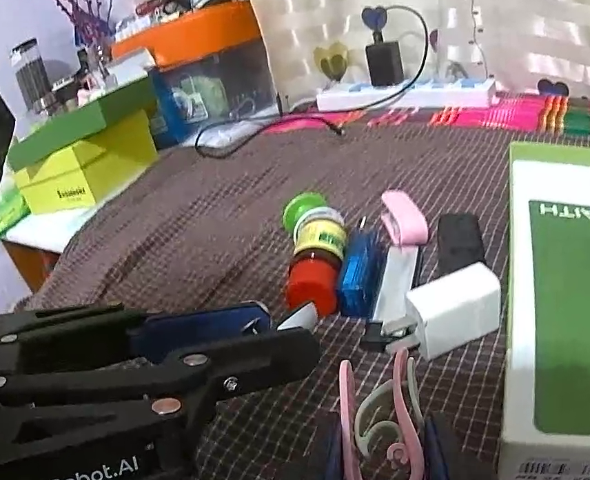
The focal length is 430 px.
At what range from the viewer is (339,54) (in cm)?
69.1

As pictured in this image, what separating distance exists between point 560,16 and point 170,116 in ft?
2.058

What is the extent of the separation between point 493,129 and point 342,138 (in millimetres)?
169

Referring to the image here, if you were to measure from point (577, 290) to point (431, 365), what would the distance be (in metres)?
0.091

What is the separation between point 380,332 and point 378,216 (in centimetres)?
12.6

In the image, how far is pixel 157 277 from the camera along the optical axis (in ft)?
1.056

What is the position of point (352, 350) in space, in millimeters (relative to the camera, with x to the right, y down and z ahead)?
(28, 54, 201)

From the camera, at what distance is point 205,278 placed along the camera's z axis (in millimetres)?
297

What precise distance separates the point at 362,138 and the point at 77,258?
33.3cm

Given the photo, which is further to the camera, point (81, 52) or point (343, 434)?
point (81, 52)

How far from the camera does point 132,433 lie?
78 millimetres

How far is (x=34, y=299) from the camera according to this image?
361mm

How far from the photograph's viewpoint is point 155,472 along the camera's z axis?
0.081 metres

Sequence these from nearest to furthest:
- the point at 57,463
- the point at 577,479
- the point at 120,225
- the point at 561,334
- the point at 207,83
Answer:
the point at 57,463, the point at 577,479, the point at 561,334, the point at 120,225, the point at 207,83

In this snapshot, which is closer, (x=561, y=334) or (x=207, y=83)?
(x=561, y=334)

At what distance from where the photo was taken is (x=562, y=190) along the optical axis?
268 millimetres

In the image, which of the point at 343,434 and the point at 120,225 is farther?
the point at 120,225

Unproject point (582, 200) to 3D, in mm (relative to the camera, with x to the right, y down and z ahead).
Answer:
(201, -37, 252)

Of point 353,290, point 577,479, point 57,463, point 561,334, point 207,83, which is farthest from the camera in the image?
point 207,83

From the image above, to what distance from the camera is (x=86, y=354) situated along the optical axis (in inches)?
5.71

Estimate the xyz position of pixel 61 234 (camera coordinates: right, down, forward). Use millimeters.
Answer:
(-325, -22, 526)

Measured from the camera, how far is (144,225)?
0.425m

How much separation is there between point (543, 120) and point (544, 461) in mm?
443
